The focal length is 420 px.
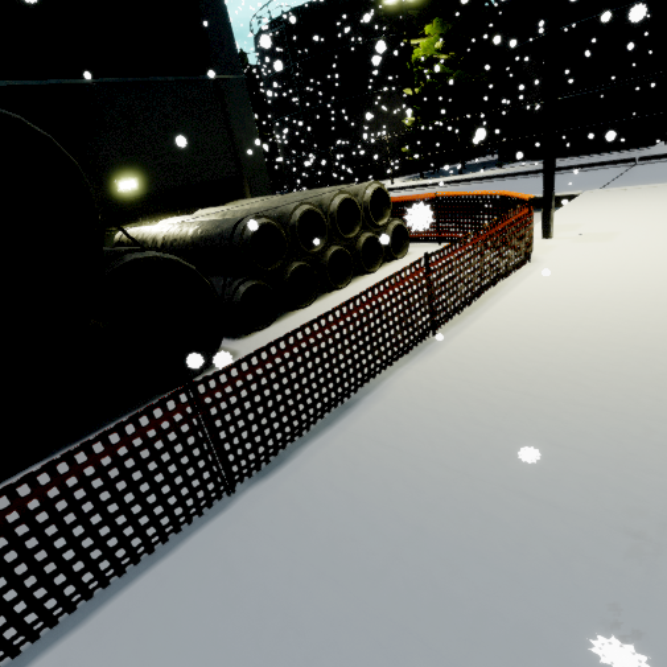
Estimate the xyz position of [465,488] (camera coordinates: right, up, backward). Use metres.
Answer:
(0.99, -1.16, -3.05)

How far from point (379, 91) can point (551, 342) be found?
108 feet

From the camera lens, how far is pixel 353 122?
33.4m

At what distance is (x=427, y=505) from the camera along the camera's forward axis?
2.97 meters

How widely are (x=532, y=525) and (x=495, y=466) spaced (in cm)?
58

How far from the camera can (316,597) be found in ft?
8.11

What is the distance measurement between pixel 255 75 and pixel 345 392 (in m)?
50.5

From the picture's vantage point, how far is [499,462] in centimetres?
321

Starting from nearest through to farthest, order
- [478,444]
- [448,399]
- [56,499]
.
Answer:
[56,499], [478,444], [448,399]

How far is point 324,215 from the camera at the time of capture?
854 cm

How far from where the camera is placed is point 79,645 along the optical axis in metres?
2.51

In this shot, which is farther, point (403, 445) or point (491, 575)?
point (403, 445)

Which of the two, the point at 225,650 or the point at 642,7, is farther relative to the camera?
the point at 642,7

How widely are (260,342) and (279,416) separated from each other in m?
3.43

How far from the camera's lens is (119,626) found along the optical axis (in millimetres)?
2581

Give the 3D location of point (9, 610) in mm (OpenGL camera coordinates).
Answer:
(-1906, -1640, -2439)

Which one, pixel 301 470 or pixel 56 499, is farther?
pixel 301 470

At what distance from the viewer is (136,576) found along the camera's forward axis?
9.54 ft

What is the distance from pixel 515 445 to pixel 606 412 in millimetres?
885

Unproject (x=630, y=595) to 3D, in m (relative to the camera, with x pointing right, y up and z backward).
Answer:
(1.59, -1.40, -2.12)

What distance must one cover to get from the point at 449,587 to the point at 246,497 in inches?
69.7

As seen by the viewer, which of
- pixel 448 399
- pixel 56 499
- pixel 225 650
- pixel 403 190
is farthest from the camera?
pixel 403 190

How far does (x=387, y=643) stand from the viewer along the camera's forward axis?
2.14m
